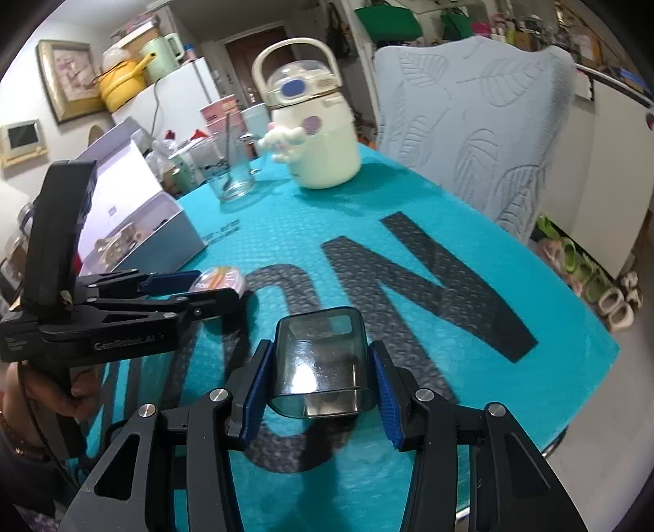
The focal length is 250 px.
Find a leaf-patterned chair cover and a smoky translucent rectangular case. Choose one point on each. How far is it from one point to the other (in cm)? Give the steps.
Leaf-patterned chair cover: pixel (482, 115), depth: about 23.0 cm
Smoky translucent rectangular case: pixel (323, 364), depth: about 9.6 cm
Offset in the image plane: about 33.0 cm
Depth offset = 23.0 - 9.6 = 13.4 cm
Total distance = sqrt(offset in the image plane^2 + depth offset^2) = sqrt(33.0^2 + 13.4^2) = 35.6 cm
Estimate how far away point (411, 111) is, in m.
0.368
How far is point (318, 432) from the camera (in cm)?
11.5
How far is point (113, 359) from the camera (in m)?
0.086
